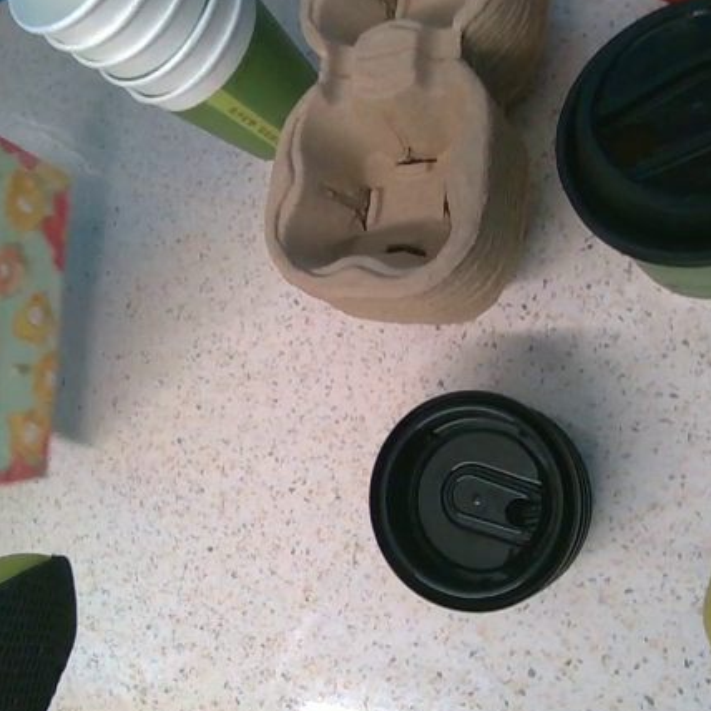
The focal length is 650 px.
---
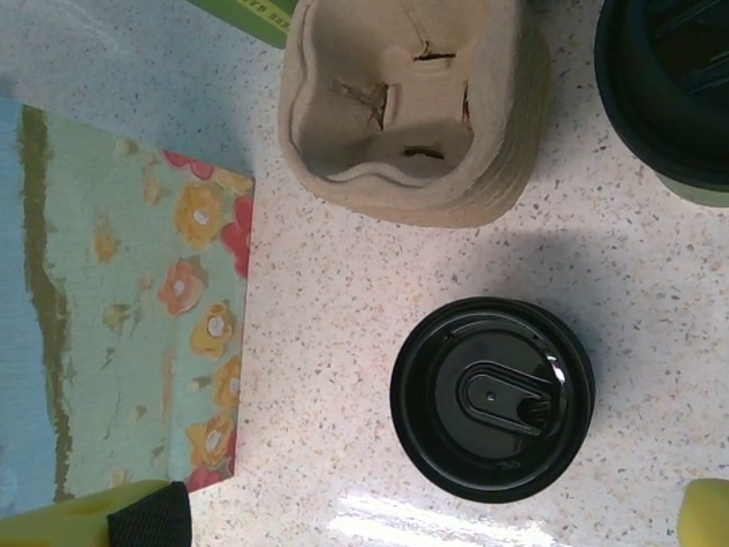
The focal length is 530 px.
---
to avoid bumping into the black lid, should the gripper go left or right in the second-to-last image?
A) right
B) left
B

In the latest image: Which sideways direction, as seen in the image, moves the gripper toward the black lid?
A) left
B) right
B

